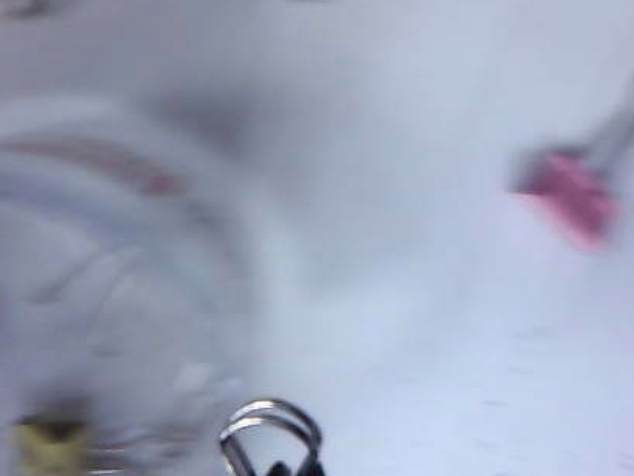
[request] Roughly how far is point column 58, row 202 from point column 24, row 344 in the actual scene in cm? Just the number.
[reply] 3.9
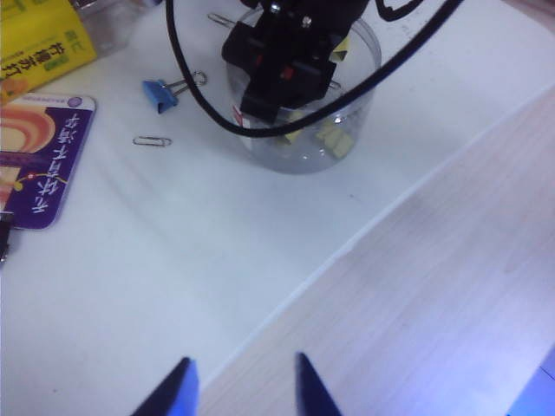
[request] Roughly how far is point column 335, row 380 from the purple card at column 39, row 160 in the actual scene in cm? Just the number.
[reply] 26.1
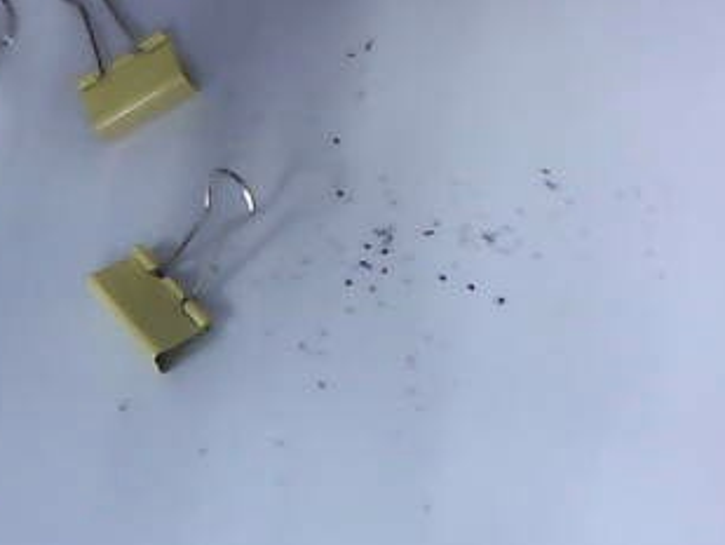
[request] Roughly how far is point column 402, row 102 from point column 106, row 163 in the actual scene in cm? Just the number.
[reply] 7.2
